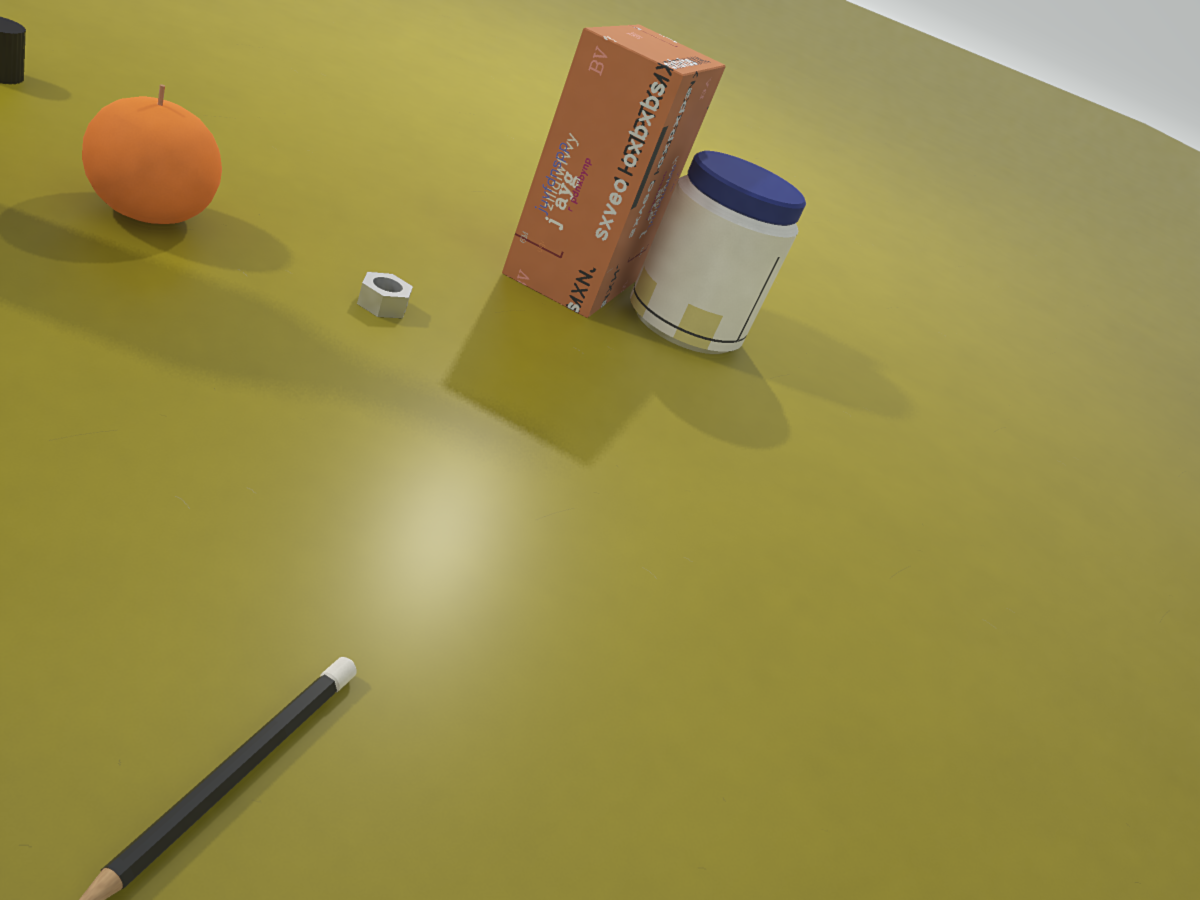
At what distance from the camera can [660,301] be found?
0.623 m

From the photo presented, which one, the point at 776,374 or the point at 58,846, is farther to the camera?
the point at 776,374

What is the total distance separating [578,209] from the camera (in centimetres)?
59.0

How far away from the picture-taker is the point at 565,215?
59.5cm

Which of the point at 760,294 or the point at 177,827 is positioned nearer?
the point at 177,827

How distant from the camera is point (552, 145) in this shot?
580 millimetres

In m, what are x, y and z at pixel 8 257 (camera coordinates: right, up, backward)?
(-0.275, 0.090, -0.445)

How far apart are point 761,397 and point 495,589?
0.291m

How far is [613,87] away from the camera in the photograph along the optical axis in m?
0.553

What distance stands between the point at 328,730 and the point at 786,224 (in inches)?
16.74

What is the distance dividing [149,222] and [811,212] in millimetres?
734

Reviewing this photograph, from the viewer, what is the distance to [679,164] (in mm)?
639

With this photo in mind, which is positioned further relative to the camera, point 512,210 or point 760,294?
point 512,210

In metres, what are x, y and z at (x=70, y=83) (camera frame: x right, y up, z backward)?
(-0.348, 0.241, -0.628)

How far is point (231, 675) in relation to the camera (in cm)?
30.4

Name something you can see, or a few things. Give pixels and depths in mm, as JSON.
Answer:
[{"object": "nut", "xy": [384, 295], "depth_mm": 516}]

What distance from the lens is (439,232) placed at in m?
0.646

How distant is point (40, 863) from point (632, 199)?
1.478ft
